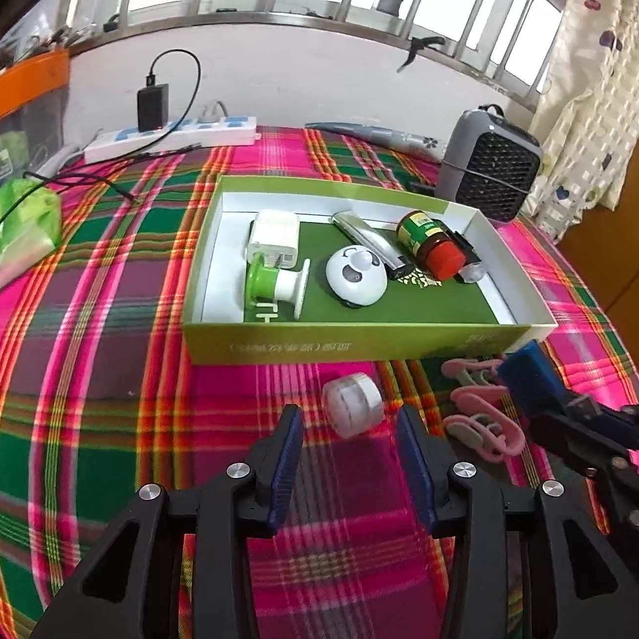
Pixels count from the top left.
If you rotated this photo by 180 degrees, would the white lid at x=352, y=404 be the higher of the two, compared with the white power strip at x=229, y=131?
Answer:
yes
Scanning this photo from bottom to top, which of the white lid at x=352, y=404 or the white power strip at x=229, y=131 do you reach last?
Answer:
the white power strip
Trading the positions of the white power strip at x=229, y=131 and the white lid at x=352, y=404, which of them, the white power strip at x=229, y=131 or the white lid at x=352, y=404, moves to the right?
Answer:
the white power strip
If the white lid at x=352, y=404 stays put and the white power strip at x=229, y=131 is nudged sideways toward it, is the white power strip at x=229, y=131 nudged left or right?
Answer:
right
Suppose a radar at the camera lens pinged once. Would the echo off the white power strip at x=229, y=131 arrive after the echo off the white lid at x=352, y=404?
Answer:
yes
